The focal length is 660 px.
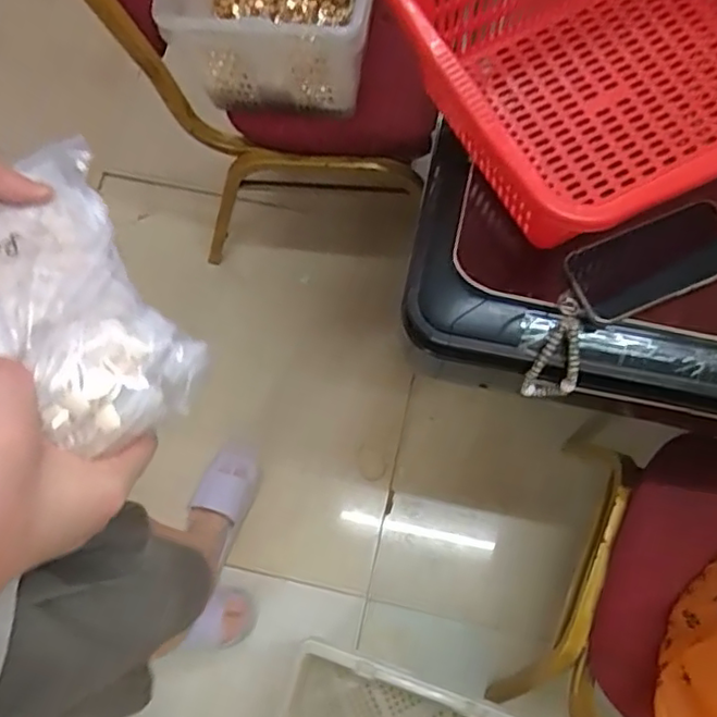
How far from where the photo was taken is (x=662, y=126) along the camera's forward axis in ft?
2.209

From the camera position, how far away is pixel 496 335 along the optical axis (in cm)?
63.4

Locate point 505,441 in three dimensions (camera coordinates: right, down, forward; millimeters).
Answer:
(287, 169, 1289)

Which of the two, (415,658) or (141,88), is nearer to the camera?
(415,658)

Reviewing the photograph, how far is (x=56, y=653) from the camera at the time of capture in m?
0.443

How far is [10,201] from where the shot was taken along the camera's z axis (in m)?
0.401

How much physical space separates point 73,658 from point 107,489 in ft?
0.746

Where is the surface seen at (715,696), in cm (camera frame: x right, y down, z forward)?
(37.7, 36.1, 67.5)

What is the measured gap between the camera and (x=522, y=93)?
27.21 inches

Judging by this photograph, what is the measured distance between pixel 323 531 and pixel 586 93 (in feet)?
3.063

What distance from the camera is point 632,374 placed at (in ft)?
2.041

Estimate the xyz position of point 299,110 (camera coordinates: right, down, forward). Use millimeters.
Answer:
(-96, -386, 1080)

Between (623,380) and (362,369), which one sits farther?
(362,369)

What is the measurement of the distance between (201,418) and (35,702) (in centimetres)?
107.3

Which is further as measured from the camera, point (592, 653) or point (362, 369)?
point (362, 369)

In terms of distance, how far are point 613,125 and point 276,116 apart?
581 mm

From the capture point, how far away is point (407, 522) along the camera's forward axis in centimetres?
130.9

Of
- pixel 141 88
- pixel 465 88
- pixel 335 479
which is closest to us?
pixel 465 88

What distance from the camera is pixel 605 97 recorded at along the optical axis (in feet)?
2.247

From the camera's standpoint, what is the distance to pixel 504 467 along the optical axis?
129.1cm

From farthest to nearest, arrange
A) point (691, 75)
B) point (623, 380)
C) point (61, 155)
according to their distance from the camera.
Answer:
point (691, 75) > point (623, 380) > point (61, 155)

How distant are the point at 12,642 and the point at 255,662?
931 mm

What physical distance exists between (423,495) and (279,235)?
0.665 meters
